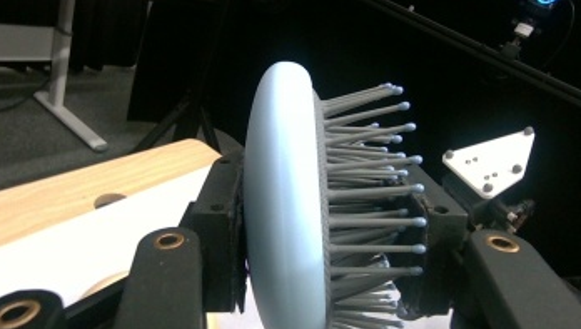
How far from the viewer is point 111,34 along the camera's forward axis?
2.101 metres

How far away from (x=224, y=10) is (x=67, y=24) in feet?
2.229

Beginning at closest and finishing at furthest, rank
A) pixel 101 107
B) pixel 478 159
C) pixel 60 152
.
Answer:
1. pixel 478 159
2. pixel 60 152
3. pixel 101 107

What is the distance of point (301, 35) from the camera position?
138.8 centimetres

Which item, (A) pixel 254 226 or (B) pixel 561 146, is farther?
(B) pixel 561 146

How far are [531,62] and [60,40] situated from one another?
5.789 ft

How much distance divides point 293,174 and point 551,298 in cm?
4.8

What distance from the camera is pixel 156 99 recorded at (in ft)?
5.278

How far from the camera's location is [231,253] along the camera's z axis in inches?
3.07

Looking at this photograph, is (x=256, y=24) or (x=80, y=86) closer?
(x=256, y=24)

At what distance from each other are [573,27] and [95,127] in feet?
6.121

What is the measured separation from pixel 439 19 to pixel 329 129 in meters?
1.263

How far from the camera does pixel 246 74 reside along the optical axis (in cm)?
155.7

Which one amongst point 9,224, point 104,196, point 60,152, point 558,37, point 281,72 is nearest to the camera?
point 281,72

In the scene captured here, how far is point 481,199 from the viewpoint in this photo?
0.295m

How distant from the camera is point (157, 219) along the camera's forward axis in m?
0.459

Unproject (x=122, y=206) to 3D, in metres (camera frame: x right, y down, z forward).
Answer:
(-0.212, 0.053, 0.452)

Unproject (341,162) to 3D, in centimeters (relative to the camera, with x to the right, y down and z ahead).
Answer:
(1.3, 0.0, 9.5)

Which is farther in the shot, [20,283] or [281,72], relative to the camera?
[20,283]

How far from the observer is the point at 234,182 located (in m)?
0.089

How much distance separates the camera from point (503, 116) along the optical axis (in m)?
1.151

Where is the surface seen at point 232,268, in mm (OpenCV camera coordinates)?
(-13, 23, 79)

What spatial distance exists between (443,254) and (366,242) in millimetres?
17
